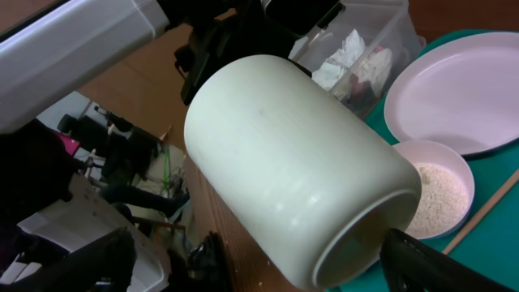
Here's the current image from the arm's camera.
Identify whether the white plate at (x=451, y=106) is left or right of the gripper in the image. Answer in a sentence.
Pretty sure it's right.
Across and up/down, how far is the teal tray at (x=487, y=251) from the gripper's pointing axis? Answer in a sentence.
In gripper coordinates, pointing the fingers straight at the teal tray at (x=487, y=251) calls for a shift of 233 millimetres right and 136 millimetres down.
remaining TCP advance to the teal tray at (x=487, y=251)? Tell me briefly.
Approximately 126 millimetres.
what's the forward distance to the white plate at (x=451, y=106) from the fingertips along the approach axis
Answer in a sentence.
It's 273 millimetres.
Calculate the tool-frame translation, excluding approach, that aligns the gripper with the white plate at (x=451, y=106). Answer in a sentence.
Move the gripper 261 millimetres right and 28 millimetres down.
